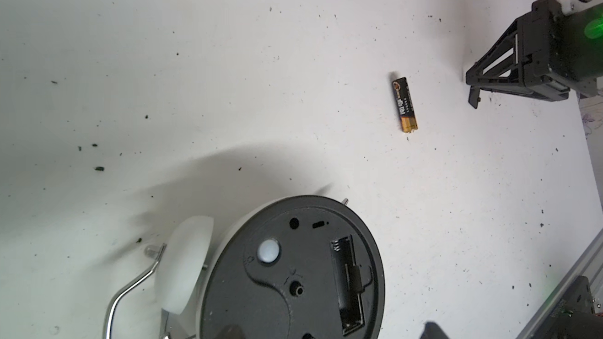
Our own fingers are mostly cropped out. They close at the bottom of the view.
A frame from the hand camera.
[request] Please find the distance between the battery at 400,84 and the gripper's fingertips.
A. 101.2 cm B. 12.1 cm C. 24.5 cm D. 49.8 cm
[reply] C.
